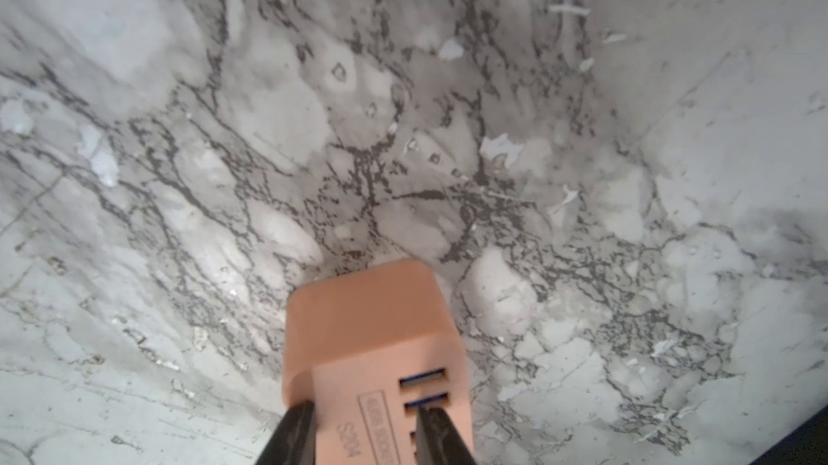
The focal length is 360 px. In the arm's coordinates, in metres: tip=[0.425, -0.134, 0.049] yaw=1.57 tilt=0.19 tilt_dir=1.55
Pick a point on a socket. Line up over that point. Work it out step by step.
Socket: at (375, 354)
Spot straight below the gripper: (361, 411)
Error right in the picture ≈ 0.004 m
Error up in the picture ≈ 0.018 m
Picture right, in the arm's axes = (cos(yaw), sin(yaw)) = (cos(1.57), sin(1.57)) = (0.001, 1.000)
Picture up, in the arm's axes = (-sin(yaw), cos(yaw)) = (-1.000, 0.001)
Move = error right * picture right + error up * picture up = 0.004 * (0.001, 1.000) + 0.018 * (-1.000, 0.001) = (-0.018, 0.004) m
Target = tip + move = (0.425, -0.134) + (-0.018, 0.004) = (0.407, -0.130) m
Length of the move = sqrt((-0.018)^2 + 0.004^2) = 0.018 m
Lined up before the move (within 0.02 m)? 0.018 < 0.02, so yes
